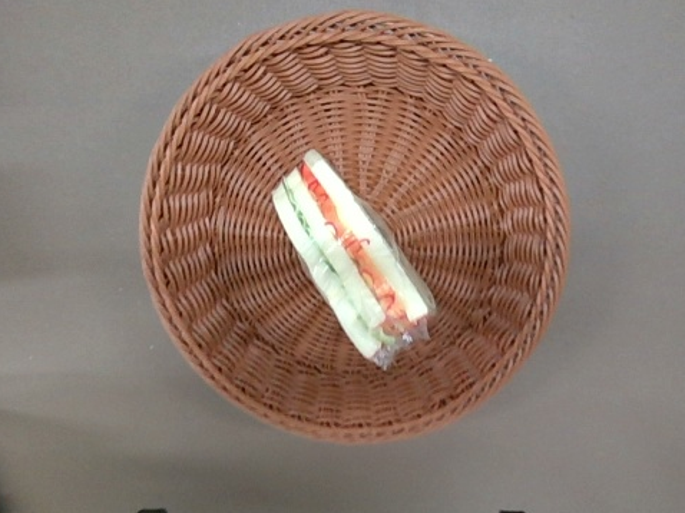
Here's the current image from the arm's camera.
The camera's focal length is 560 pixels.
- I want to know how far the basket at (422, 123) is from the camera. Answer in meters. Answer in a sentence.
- The distance between the lens and the basket at (422, 123) is 0.391 m.
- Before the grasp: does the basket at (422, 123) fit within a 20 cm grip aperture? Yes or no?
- No
